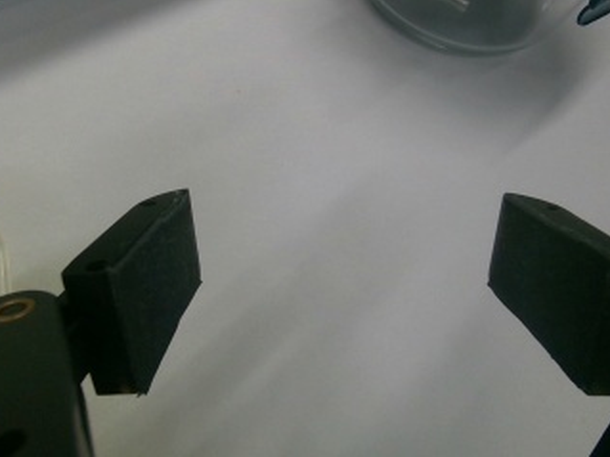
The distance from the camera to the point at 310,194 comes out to 6.9 inches.
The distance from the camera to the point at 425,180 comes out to 7.3 inches.
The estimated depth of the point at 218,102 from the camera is 7.4 inches.
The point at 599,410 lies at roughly 5.9 inches from the camera.
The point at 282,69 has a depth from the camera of 7.9 inches.
